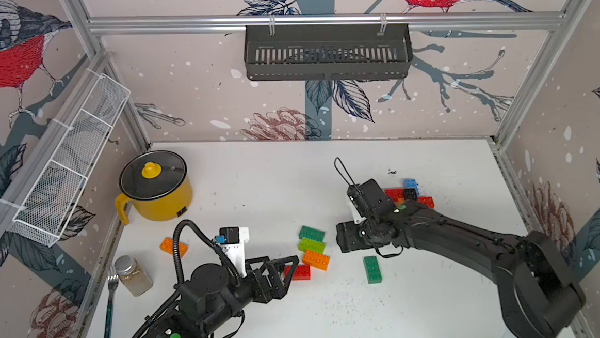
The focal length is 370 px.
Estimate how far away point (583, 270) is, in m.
0.906
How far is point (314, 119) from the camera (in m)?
1.224
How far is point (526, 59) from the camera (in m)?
1.048
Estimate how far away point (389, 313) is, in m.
0.881
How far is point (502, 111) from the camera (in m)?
1.195
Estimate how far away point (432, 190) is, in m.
1.110
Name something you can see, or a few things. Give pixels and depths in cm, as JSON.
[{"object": "green lego brick", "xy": [372, 268], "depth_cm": 93.3}, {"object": "lime green lego brick", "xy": [312, 246], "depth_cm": 96.8}, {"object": "dark green lego brick", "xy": [305, 231], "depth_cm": 100.2}, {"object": "fork with green handle", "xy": [112, 281], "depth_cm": 92.7}, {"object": "yellow pot with black lid", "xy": [155, 184], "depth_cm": 99.6}, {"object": "white wire mesh shelf", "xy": [47, 199], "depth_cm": 81.4}]
